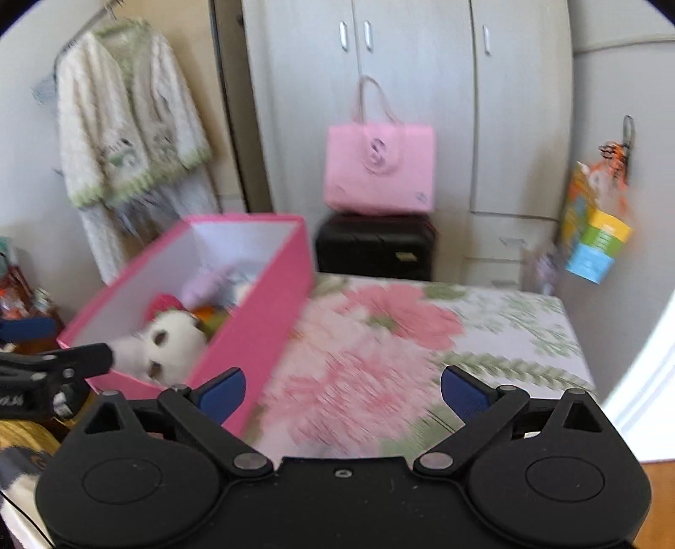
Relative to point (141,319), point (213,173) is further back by 79 cm.
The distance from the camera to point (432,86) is 75 cm.
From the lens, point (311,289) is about 46 cm away.
